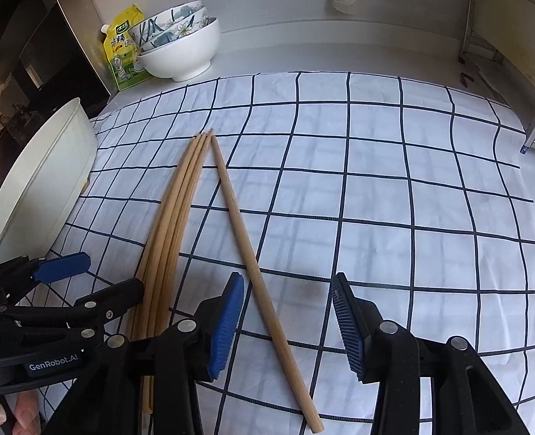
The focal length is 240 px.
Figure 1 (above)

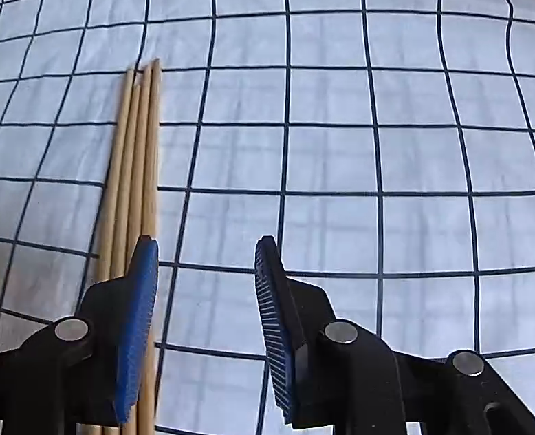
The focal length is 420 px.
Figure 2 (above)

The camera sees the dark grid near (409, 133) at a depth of 20.8cm.
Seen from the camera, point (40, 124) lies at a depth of 23.1cm.
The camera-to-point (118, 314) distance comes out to 8.7cm.
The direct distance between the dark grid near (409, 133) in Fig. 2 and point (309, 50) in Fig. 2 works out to 7.7cm.
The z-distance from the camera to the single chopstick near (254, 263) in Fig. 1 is 14.6cm.
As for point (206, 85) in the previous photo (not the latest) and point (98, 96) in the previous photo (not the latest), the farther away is point (98, 96) in the previous photo (not the latest).
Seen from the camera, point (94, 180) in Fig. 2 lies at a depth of 21.3cm.
